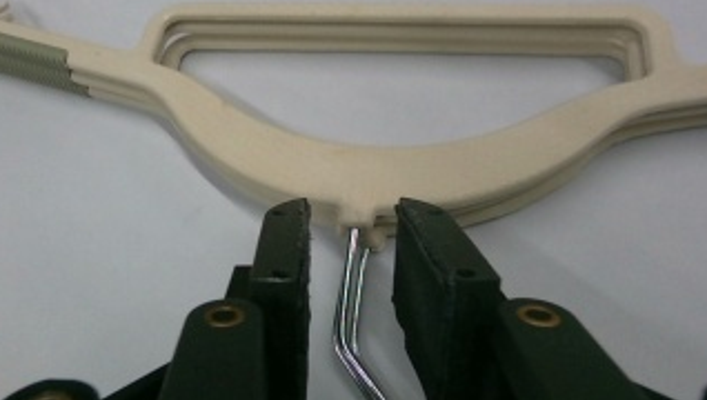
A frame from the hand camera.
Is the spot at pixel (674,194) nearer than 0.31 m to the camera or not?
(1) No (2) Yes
(2) Yes
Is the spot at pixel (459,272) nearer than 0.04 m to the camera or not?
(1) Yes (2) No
(2) No
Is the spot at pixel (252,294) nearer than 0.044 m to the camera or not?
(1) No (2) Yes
(1) No
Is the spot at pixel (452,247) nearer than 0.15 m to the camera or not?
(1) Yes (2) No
(1) Yes
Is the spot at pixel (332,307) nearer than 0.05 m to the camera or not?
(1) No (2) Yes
(1) No
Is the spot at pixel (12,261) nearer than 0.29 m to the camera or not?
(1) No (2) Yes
(2) Yes
